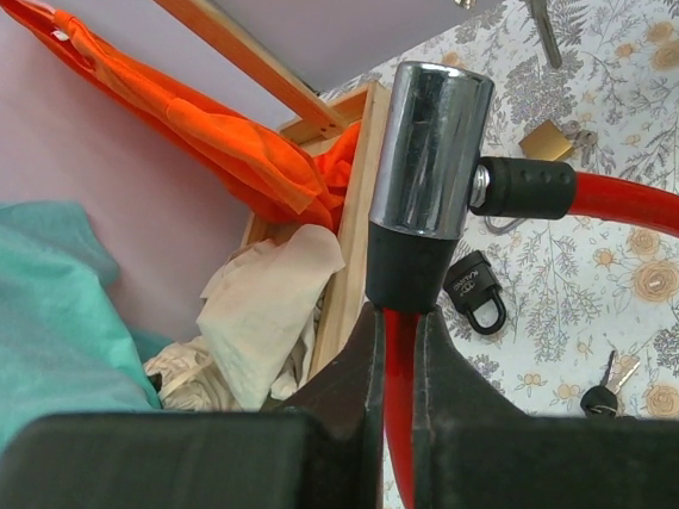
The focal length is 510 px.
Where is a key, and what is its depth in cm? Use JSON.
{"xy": [600, 403], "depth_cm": 42.1}
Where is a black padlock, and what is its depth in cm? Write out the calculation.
Location: (471, 285)
Opposite edges: (455, 308), (498, 283)
Size in pixels = sqrt((498 - 455)**2 + (308 - 283)**2) = 50 px
Physical size ~ 5.2 cm
Distance = focal length * physical size / size in pixels = 510 * 5.2 / 50 = 53.0 cm
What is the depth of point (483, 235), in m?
0.59
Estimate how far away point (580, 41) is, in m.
0.63
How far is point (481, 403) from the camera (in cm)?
7.9
